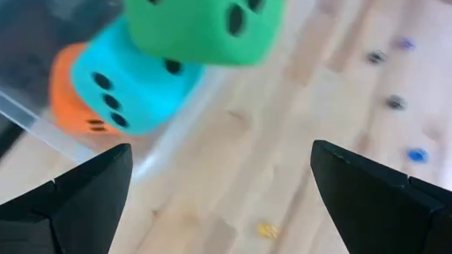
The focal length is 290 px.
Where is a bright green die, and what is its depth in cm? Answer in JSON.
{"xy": [203, 5], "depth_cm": 14.1}
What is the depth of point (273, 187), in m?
0.355
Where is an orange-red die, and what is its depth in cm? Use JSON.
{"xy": [77, 120], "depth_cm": 30.0}
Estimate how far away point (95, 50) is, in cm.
19.9
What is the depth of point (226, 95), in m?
0.388
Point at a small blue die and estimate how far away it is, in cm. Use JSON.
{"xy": [135, 85], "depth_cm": 20.3}
